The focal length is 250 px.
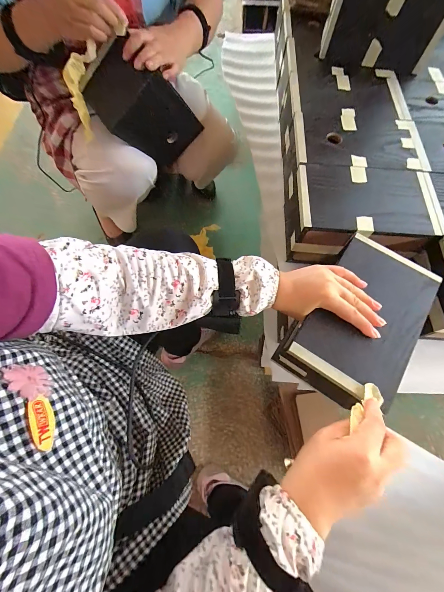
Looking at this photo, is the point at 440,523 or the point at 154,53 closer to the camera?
the point at 154,53

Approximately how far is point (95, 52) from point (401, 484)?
1.154 m

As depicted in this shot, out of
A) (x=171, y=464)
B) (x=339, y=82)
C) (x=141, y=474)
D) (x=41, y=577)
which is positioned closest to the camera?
(x=41, y=577)

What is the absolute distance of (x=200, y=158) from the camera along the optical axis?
2.350 feet

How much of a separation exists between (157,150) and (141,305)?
1.685 ft

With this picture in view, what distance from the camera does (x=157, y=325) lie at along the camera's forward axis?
0.320 metres

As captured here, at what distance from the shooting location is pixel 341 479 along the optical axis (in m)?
0.231

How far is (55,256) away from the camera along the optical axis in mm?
238

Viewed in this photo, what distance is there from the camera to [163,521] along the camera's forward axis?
33.3cm

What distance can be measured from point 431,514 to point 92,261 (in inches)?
35.08

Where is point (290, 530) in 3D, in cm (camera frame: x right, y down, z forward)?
(6.0, 20.4, 22.0)

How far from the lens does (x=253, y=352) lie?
31.16 inches

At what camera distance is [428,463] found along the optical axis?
66.9 cm

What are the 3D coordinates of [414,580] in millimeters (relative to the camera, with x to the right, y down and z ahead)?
(370, 547, 487)

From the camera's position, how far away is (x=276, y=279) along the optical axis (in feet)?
1.125

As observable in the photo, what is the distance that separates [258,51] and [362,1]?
38.2 centimetres

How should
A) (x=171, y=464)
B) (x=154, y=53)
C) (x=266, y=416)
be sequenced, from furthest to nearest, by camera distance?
(x=266, y=416) > (x=154, y=53) > (x=171, y=464)

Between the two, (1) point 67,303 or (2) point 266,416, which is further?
(2) point 266,416

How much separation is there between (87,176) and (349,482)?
2.191ft

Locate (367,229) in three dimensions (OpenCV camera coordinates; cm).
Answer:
(22.6, -10.3, 39.2)

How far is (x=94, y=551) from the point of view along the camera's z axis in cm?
18.3

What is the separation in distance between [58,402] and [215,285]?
198mm

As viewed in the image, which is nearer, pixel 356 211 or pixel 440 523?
pixel 356 211
